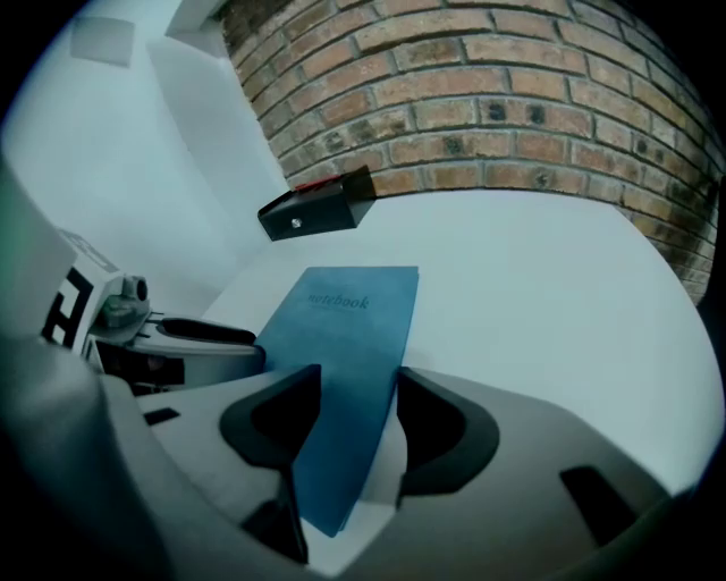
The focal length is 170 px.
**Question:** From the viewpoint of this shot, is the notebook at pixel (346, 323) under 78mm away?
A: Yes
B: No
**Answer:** B

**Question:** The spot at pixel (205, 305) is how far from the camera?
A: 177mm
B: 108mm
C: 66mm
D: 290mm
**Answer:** D

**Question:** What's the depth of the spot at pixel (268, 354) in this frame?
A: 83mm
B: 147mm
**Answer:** B

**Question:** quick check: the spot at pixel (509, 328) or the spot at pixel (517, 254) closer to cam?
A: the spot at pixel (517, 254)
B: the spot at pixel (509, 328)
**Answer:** B

